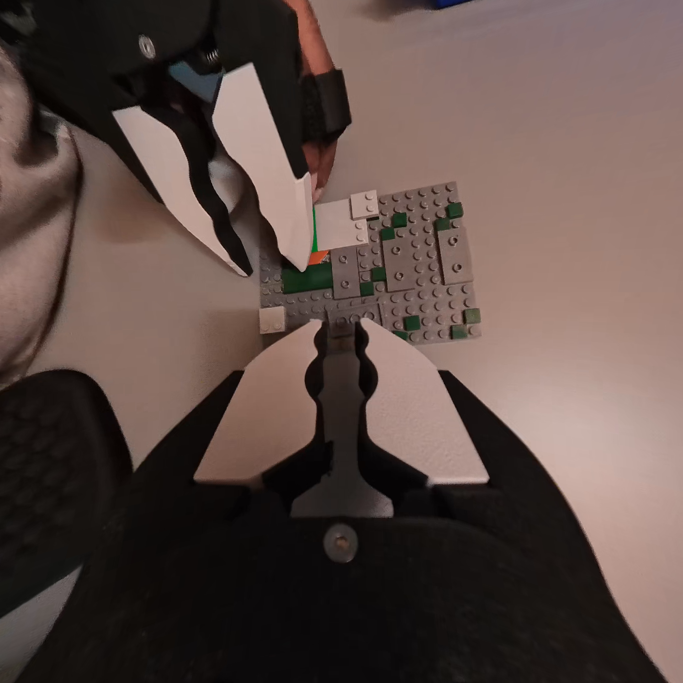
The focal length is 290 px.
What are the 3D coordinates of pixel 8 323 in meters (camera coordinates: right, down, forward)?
(-0.218, -0.012, 0.188)

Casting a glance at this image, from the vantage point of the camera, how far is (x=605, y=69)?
0.17 m

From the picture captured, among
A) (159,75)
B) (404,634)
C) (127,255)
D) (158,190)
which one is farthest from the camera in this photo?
(127,255)

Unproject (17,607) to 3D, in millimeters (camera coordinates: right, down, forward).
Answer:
(-200, 164, 177)

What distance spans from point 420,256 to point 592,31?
0.18 meters

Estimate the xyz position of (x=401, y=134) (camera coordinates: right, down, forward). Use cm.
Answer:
(4.0, -13.6, 18.9)

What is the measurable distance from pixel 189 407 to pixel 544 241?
23.7 centimetres

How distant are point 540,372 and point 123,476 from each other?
254 millimetres

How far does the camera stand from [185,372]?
190mm

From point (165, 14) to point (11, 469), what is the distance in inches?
9.94

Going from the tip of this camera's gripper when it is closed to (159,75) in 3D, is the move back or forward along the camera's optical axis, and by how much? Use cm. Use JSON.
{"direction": "back", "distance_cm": 2.5}

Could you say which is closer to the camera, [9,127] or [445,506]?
[445,506]

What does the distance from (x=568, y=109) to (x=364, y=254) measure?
0.489 feet

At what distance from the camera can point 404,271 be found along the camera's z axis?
171mm

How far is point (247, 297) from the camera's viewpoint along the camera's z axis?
19.0 cm

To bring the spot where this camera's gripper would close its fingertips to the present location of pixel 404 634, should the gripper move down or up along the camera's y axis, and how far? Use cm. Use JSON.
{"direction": "down", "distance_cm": 4.9}

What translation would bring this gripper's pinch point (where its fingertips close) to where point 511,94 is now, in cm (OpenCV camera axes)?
(10.6, -14.6, 3.6)

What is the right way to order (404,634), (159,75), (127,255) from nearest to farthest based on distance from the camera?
(404,634) < (159,75) < (127,255)

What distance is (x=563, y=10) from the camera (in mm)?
181

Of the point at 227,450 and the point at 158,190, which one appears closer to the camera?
the point at 227,450

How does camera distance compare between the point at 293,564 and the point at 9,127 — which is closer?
the point at 293,564

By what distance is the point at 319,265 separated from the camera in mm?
182

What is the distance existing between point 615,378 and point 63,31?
281 mm

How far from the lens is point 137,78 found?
11.3 centimetres

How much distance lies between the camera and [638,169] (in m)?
0.16

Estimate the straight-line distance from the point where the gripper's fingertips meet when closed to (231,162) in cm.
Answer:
13.6

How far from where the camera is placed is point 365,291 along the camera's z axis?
175 mm
